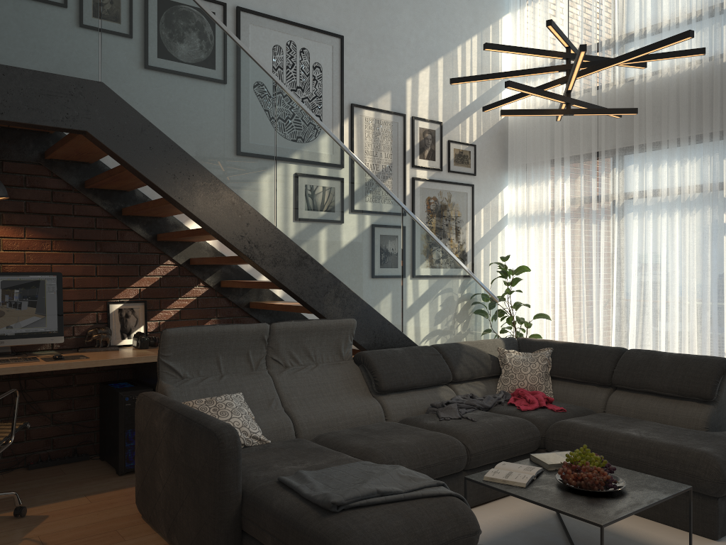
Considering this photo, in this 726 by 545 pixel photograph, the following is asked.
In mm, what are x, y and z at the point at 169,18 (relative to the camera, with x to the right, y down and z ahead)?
(-1089, -1424, 3532)

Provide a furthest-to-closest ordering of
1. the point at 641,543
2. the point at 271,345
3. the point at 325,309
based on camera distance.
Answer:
1. the point at 325,309
2. the point at 271,345
3. the point at 641,543

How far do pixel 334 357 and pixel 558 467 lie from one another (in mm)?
1568

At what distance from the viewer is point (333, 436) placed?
133 inches

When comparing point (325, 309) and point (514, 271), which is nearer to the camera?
point (325, 309)

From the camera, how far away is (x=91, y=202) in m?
4.39

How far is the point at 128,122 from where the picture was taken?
3.35 meters

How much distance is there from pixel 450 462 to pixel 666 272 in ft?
11.1

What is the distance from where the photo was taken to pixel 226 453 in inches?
99.0

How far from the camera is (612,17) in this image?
6043 millimetres

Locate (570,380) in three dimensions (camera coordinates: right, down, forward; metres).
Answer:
(1.47, 0.76, 4.47)

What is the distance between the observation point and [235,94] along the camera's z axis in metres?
3.78

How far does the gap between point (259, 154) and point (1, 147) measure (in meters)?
1.69

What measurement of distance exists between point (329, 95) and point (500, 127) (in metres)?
2.32

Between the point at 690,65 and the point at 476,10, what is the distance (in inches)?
90.7

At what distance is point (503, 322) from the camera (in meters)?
7.02

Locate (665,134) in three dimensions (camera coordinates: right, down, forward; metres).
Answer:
(2.68, -1.22, 5.56)

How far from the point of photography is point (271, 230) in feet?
12.7

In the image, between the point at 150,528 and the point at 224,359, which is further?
the point at 224,359

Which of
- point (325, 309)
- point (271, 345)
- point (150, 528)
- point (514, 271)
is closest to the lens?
point (150, 528)

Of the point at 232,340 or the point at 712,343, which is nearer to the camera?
the point at 232,340

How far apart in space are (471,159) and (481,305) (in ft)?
7.14

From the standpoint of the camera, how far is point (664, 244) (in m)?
5.58
